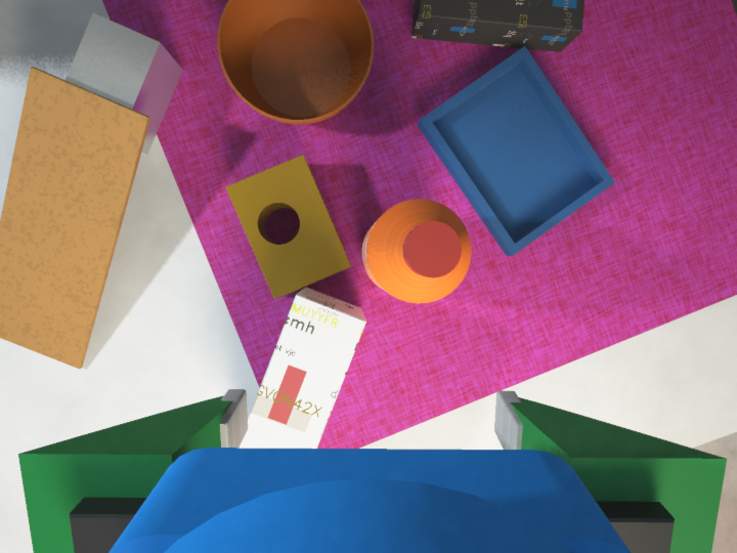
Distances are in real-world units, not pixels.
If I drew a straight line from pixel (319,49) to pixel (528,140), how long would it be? Roughly 18.7 centimeters.
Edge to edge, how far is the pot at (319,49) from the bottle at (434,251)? Roughly 8.2 centimeters.
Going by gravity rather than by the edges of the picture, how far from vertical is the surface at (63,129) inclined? Roughly 74°.
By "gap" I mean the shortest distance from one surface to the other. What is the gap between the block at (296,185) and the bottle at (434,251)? Roughly 1.0 centimeters.
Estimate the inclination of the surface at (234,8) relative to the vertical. Roughly 11°.
